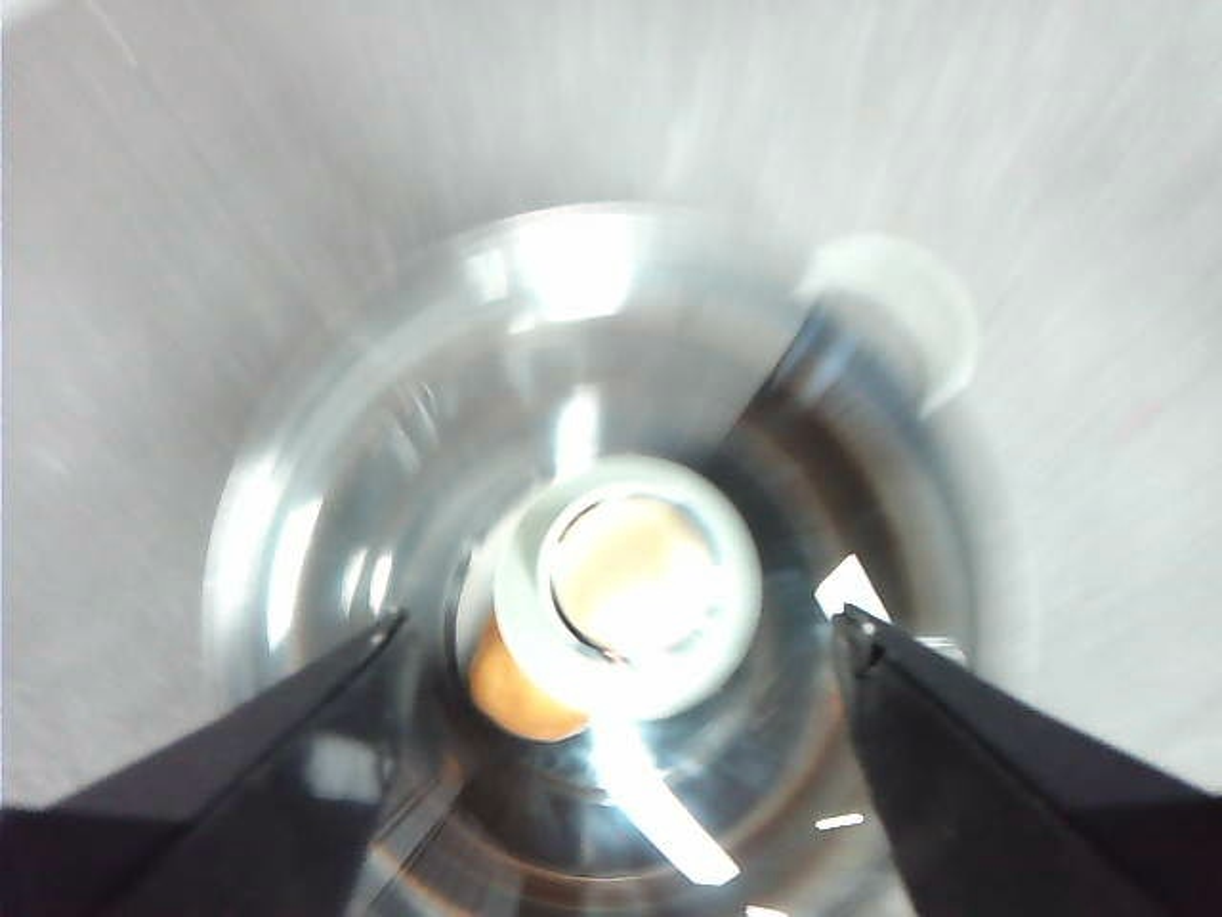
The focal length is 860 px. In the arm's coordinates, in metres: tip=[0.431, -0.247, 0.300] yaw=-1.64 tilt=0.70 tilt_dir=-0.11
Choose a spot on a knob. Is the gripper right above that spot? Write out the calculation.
Knob: pixel (623, 610)
Going straight down, the gripper lands at: (612, 691)
Error right in the picture ≈ 0.003 m
Error up in the picture ≈ 0.018 m
Picture right, in the arm's axes = (cos(yaw), sin(yaw)) = (cos(-1.64), sin(-1.64)) = (-0.069, -0.998)
Picture up, in the arm's axes = (-sin(yaw), cos(yaw)) = (0.998, -0.069)
Move = error right · picture right + error up · picture up = 0.003 · (-0.069, -0.998) + 0.018 · (0.998, -0.069) = (0.018, -0.004) m
New position = tip + move = (0.431, -0.247) + (0.018, -0.004) = (0.449, -0.251) m
Distance to move = √(0.018² + (-0.004)²) = 0.018 m
Lined up (within 0.02 m)? 0.018 < 0.02, so yes
